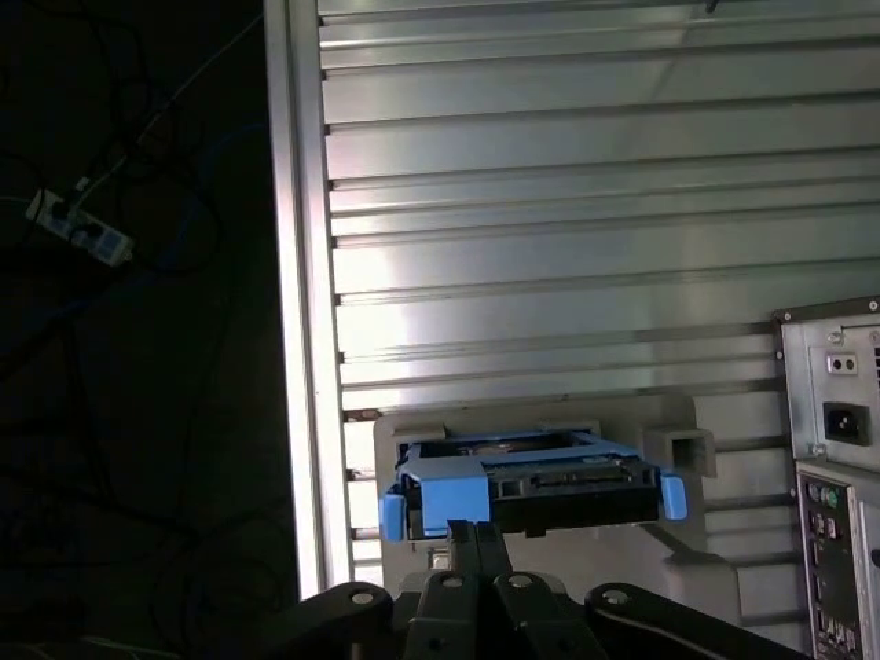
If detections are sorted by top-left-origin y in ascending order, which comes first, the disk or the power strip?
the power strip
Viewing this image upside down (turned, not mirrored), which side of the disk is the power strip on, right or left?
right
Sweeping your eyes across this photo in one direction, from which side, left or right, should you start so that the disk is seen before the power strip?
right
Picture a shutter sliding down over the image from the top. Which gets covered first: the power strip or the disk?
the power strip
